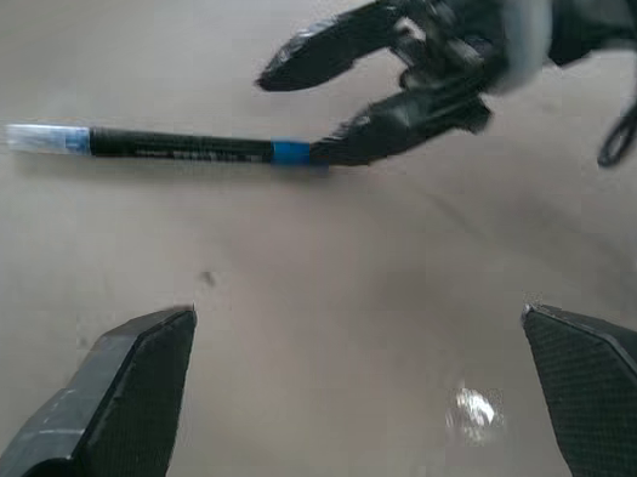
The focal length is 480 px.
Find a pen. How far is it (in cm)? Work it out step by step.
Pixel: (100, 142)
Edge pixels: (7, 136), (310, 154)
Apparent span = √((310 − 7)² + (154 − 136)²) = 304 px
True span ≈ 13.8 cm
Distance = focal length × true span / apparent span = 480 × 13.8 / 304 = 21.8 cm
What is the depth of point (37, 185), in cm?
19.8
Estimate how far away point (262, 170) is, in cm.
23.4
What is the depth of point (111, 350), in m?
0.074
